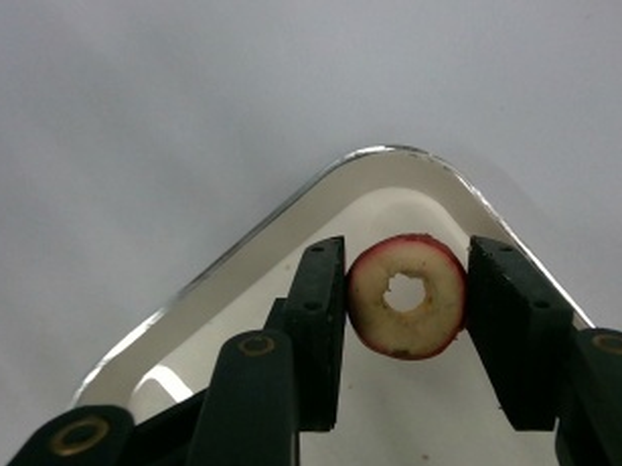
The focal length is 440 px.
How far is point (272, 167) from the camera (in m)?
0.15
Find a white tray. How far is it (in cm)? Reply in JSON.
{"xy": [422, 432], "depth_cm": 13.5}
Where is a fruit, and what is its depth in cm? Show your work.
Pixel: (408, 335)
Edges: (406, 236), (406, 359)
Size in pixels = 359 - 236 = 123 px
Real size: about 2.5 cm
Depth = focal length * real size / size in pixels = 440 * 2.5 / 123 = 8.9 cm
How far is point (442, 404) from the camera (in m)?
0.13
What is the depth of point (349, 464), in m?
0.14
